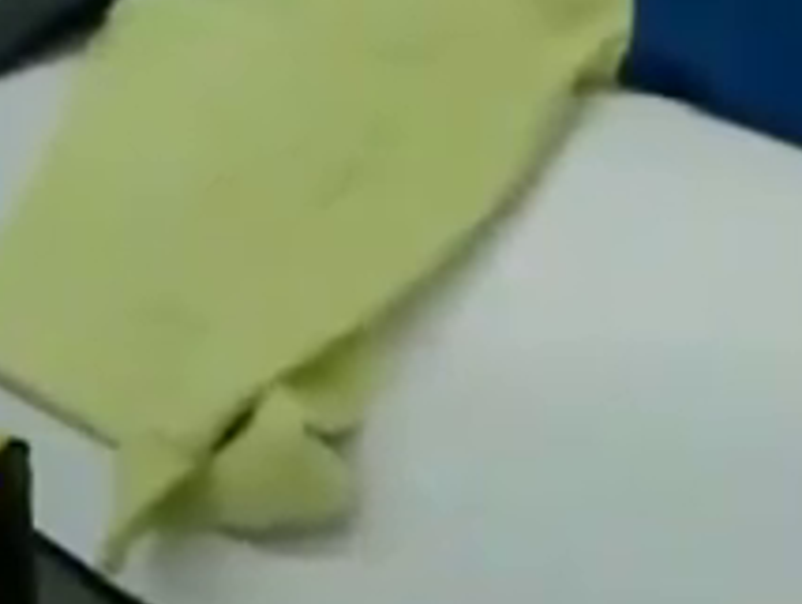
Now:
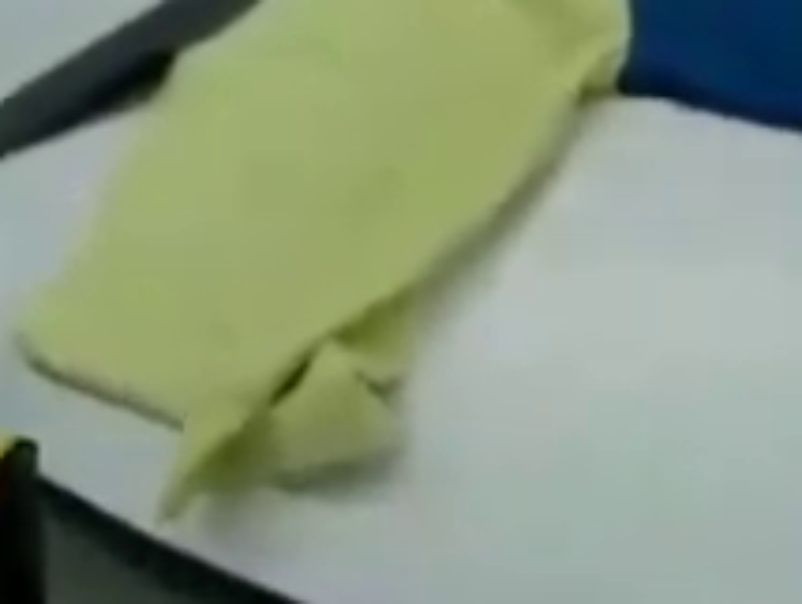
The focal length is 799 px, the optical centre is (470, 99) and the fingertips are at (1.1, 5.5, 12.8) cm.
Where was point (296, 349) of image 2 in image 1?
[240, 393]
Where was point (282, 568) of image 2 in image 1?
out of view
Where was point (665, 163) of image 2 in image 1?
[667, 173]
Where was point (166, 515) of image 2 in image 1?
[110, 553]
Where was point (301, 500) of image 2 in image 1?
[252, 550]
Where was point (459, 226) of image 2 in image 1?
[429, 250]
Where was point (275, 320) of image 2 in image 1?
[228, 328]
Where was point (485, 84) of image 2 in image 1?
[463, 57]
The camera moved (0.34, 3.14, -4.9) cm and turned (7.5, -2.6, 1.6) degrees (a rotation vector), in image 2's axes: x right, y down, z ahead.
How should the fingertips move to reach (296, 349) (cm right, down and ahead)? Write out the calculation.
Match in image 1: (240, 393)
Lens distortion: large, but it has little effect on this depth
With the camera's turn undone = (240, 393) rotated by (-7.5, 2.6, -1.6) degrees = (276, 520)
Shift in y = 520 - 349 = 171 px
Pixels from centre = 520 - 99 = 421 px
Depth = (focal length · move down - pixels from centre · move ahead) / shift = (799 · 3.14 - 421 · (-4.9)) / 171 = (2508.86 - (-2062.9)) / 171 = 4571.76 / 171 = 26.7 cm
Right of the camera ≈ -6.1 cm
Down from the camera ≈ 8.8 cm
Offset = (right, down, depth) - fingertips = (-6.1, 8.8, 26.7) - (1.1, 5.5, 12.8) = (-7.2, 3.3, 13.9) cm
Between the fingers? no
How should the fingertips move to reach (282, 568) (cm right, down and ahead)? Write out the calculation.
Match in image 1: out of view, so can't triangulate
Depth by eye ≈ 23.3 cm
Right of the camera ≈ -6.4 cm
Down from the camera ≈ 16.0 cm
Offset = (right, down, depth) - fingertips = (-6.4, 16.0, 23.3) - (1.1, 5.5, 12.8) = (-7.5, 10.5, 10.5) cm
Between the fingers? no
